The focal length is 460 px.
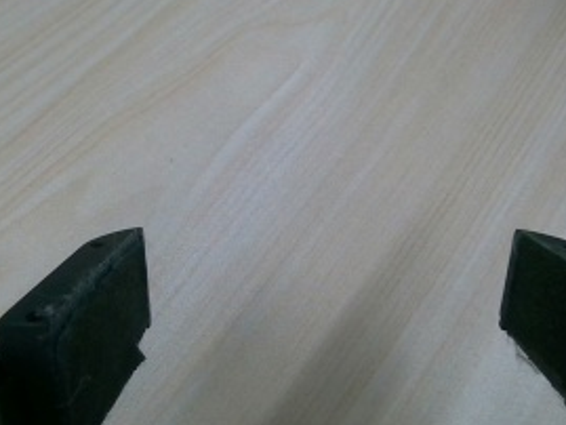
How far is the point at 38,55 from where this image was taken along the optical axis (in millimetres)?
176

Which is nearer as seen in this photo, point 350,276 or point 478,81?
point 350,276

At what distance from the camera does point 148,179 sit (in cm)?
15.6

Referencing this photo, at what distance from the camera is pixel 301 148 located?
0.162 metres

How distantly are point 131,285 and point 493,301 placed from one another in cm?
11.1

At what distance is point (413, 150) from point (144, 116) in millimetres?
97

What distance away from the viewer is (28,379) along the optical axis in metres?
0.063

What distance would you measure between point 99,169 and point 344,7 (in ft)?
0.383

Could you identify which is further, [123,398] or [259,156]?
[259,156]

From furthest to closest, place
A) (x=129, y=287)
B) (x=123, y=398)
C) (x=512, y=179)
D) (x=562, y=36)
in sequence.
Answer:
(x=562, y=36) > (x=512, y=179) > (x=123, y=398) > (x=129, y=287)

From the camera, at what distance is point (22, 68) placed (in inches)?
6.82

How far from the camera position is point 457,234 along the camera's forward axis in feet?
0.494

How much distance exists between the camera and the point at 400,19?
188mm

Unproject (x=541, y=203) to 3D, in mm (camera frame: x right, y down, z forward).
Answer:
(89, -3, 156)

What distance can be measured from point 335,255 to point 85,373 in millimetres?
91

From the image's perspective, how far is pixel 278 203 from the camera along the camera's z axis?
0.154 m

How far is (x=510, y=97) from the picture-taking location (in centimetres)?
17.4

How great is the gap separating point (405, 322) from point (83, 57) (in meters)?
0.152

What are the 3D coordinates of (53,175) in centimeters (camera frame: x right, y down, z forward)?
(-7.8, -1.2, 15.6)

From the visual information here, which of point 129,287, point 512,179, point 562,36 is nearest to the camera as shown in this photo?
point 129,287

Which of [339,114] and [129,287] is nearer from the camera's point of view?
[129,287]

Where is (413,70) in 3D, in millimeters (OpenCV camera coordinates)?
(51, -55, 178)

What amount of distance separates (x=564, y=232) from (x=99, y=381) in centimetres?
14.8
